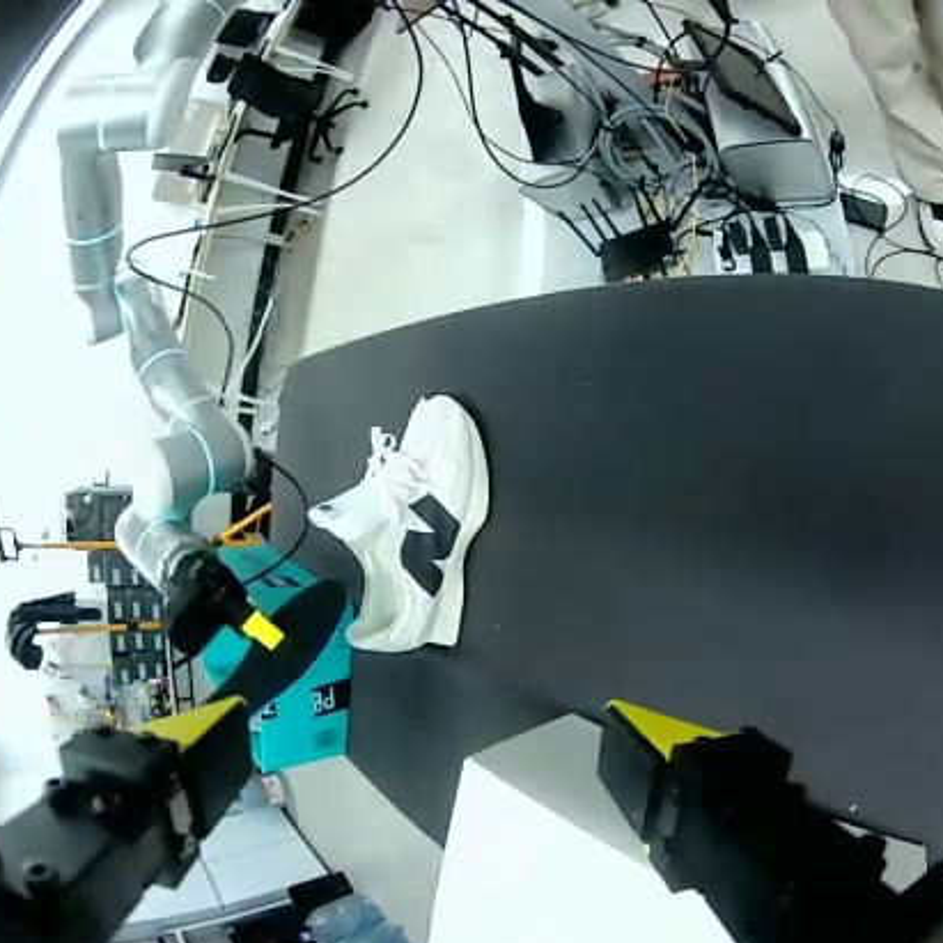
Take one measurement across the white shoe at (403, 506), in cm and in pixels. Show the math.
Physical size ≈ 25.7 cm
Edge pixels: (379, 429), (448, 646)
Size in pixels = √((448 - 379)² + (646 - 429)²) = 228 px
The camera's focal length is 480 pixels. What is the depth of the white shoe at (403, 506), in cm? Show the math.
Distance = focal length · physical size / size in pixels = 480 · 25.7 / 228 = 54.1 cm
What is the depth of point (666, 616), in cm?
35.4
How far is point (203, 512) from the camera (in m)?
3.262
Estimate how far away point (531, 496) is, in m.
0.467
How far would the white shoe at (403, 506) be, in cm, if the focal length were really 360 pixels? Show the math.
Distance = focal length · physical size / size in pixels = 360 · 25.7 / 228 = 40.6 cm
